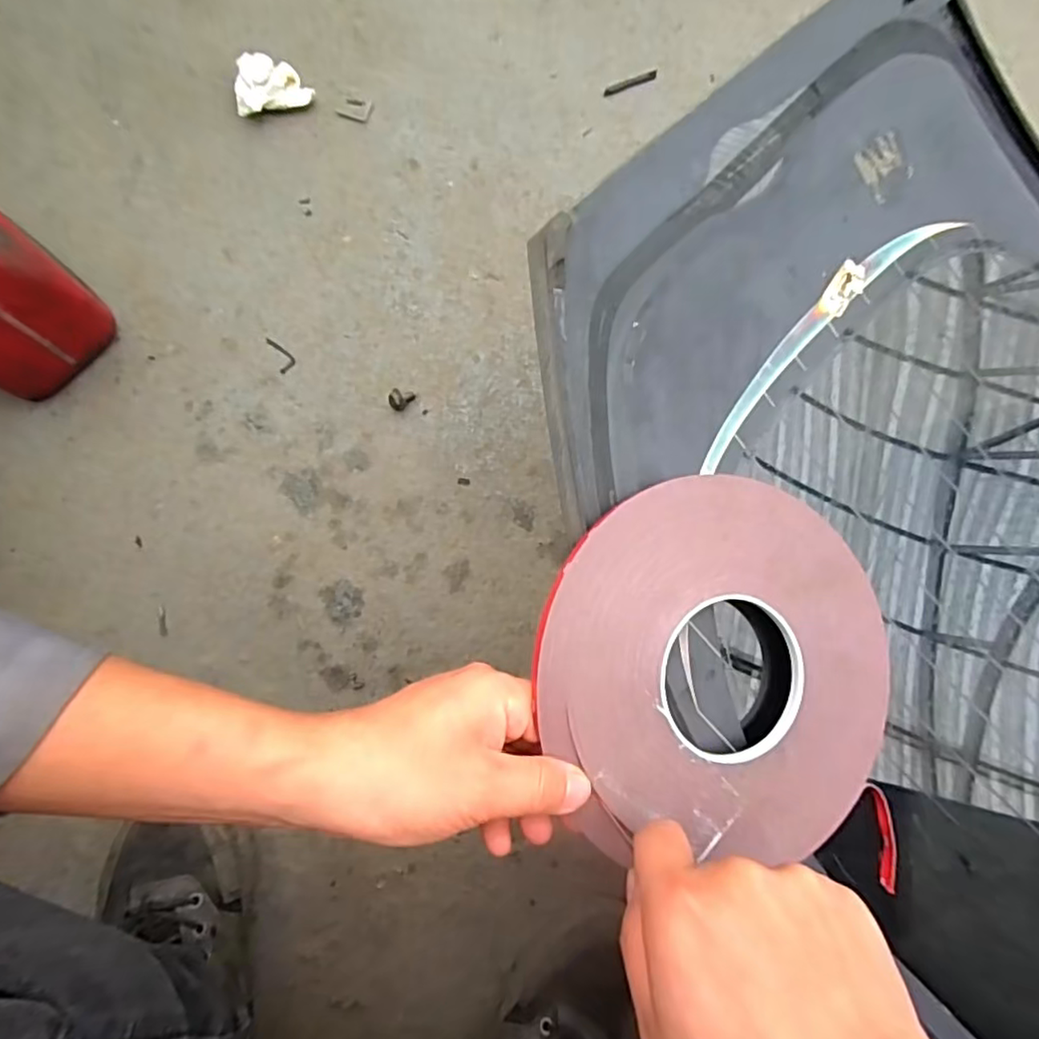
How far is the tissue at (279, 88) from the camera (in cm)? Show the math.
Endpoints: (234, 90), (314, 91)
Actual size ≈ 7.7 cm
Apparent size = √((314 − 234)² + (91 − 90)²) = 80 px
Focal length ≈ 600 px
Depth = focal length × actual size ÷ apparent size = 600 × 7.7 ÷ 80 = 57.8 cm
